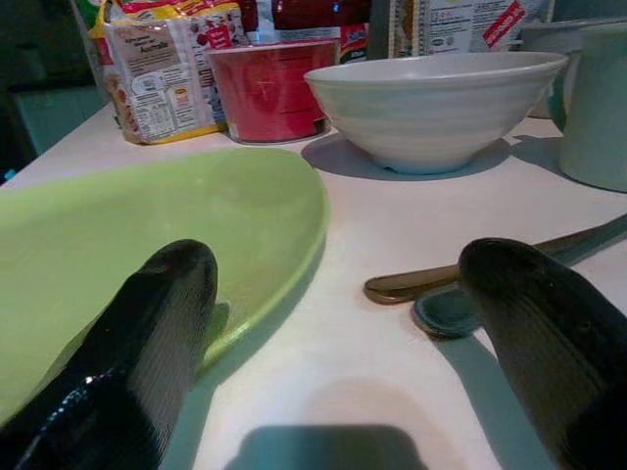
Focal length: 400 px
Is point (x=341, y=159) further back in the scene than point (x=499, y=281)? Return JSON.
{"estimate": true}

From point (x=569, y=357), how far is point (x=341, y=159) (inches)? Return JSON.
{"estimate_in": 10.0}

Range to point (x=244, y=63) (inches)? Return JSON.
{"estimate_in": 12.9}

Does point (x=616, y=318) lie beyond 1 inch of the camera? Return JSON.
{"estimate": true}

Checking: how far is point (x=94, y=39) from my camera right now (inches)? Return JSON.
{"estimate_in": 14.7}

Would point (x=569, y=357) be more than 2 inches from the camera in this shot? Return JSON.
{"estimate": true}

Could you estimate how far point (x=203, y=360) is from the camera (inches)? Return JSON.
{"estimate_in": 4.2}

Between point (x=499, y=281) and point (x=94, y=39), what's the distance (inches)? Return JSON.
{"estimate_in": 17.0}

